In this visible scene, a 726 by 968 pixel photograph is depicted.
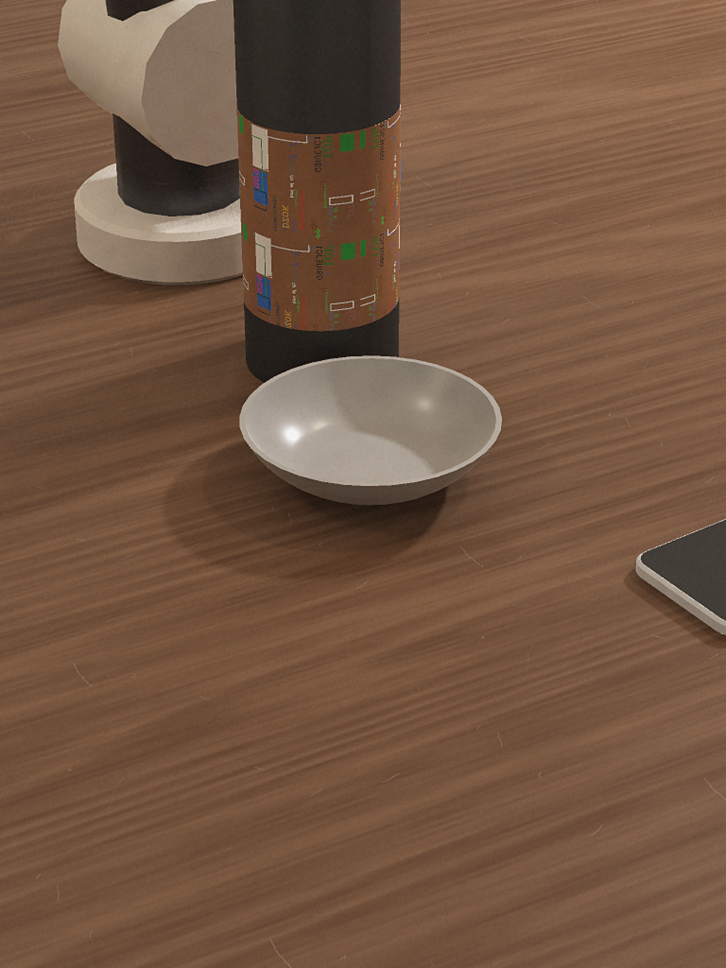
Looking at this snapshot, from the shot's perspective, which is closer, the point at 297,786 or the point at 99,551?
the point at 297,786

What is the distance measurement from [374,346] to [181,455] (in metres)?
0.13

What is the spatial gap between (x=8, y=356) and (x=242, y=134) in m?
0.20

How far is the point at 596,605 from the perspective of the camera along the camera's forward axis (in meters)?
1.04

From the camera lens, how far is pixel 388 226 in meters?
1.19

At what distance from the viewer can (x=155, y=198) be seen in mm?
1335

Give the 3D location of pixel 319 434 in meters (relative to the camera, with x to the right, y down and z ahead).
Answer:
(-0.023, -0.027, 1.169)

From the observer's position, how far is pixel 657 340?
1272 mm

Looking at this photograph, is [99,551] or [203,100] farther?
[203,100]

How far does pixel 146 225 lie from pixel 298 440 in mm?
235

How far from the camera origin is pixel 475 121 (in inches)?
61.42

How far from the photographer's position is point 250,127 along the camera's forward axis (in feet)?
3.79

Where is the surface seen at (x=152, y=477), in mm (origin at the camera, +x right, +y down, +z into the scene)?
(-110, -3, 1142)

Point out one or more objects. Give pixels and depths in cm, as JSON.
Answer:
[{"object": "bowl", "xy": [371, 427], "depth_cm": 117.7}]

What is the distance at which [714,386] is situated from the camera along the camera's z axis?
1225 mm

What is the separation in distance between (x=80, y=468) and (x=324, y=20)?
0.27m

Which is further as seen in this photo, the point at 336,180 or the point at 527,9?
the point at 527,9

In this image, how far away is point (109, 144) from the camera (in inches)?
60.10
